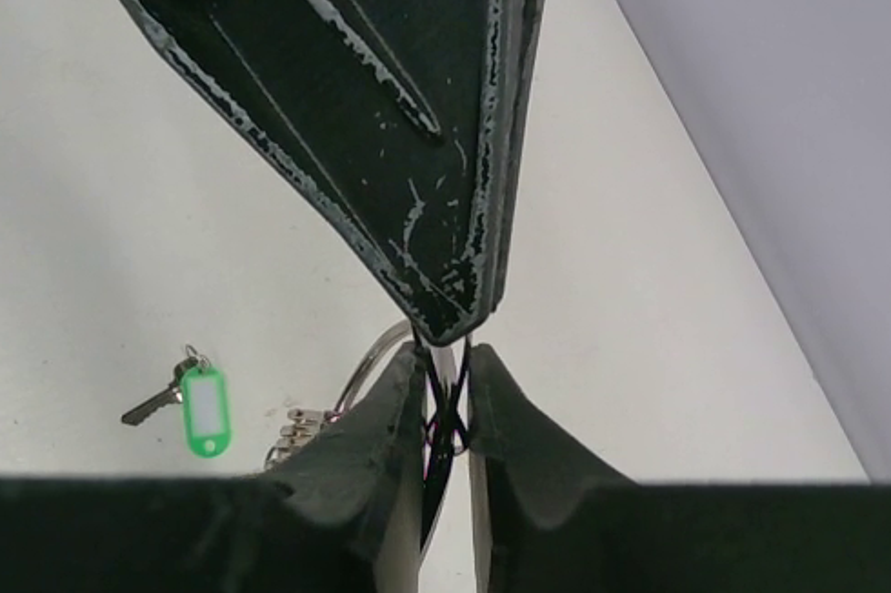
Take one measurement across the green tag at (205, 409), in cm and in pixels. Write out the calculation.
Real size ~ 4.7 cm
Edges: (201, 366), (210, 455)
Apparent size = sqrt((210 - 201)**2 + (455 - 366)**2) = 89 px
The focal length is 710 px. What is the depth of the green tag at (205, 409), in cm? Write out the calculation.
Distance from the camera = focal length * real size / apparent size = 710 * 4.7 / 89 = 37.5 cm
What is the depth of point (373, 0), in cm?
10.2
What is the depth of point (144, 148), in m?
0.411
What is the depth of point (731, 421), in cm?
58.4
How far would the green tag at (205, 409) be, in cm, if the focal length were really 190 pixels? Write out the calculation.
Distance from the camera = focal length * real size / apparent size = 190 * 4.7 / 89 = 10.0 cm
